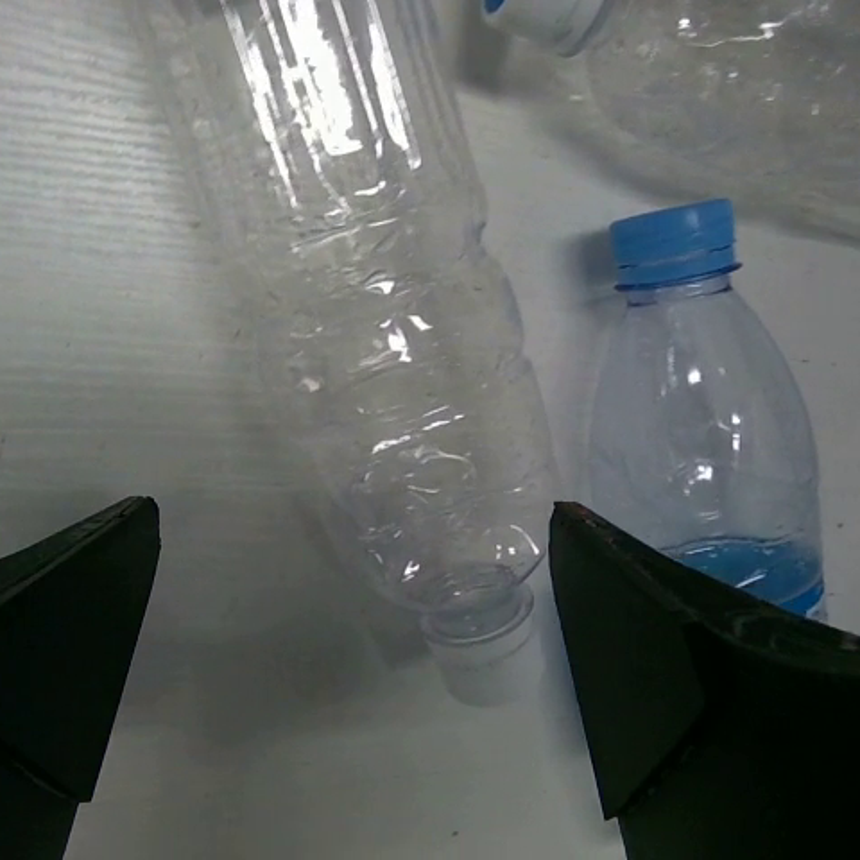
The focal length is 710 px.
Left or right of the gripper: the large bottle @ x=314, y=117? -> To line up with the large bottle @ x=314, y=117, the gripper must shift left.
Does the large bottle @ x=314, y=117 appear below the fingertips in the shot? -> No.
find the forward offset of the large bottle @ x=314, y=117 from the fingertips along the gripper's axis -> The fingertips would draw even with the large bottle @ x=314, y=117 after a forward move of 10.4cm.
